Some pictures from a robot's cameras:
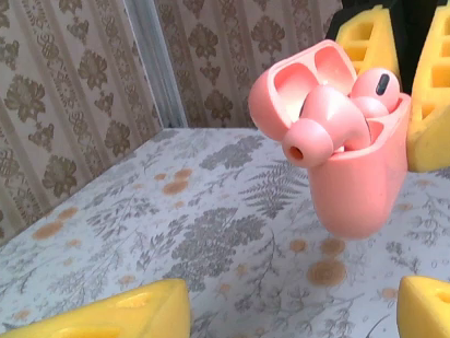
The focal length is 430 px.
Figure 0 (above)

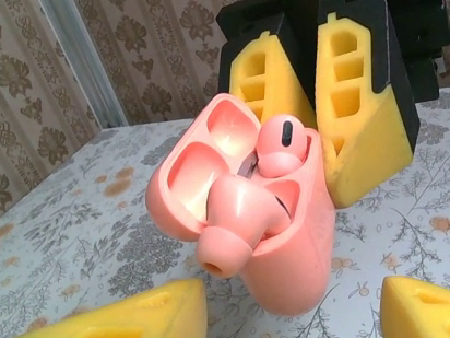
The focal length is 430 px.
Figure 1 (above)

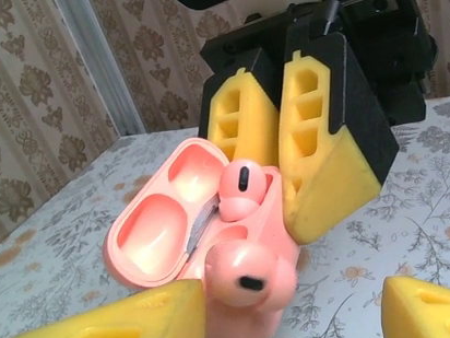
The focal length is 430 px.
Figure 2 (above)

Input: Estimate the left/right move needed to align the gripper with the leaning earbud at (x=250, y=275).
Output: 0.011 m to the left
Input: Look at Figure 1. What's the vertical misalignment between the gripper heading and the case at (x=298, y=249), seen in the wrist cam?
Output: 0.006 m up
